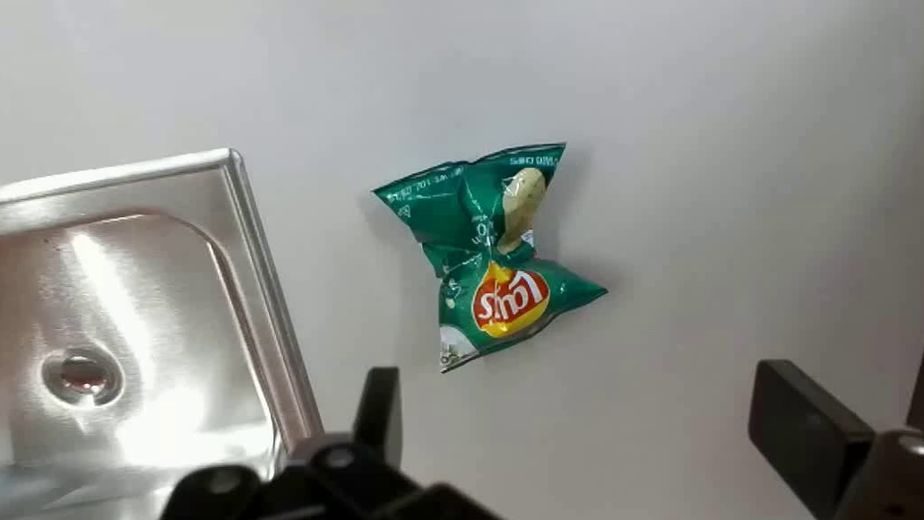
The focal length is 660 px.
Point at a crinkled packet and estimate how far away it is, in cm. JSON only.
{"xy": [465, 203], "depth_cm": 41.0}
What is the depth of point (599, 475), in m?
0.602
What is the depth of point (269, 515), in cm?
11.0
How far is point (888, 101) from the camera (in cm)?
45.0
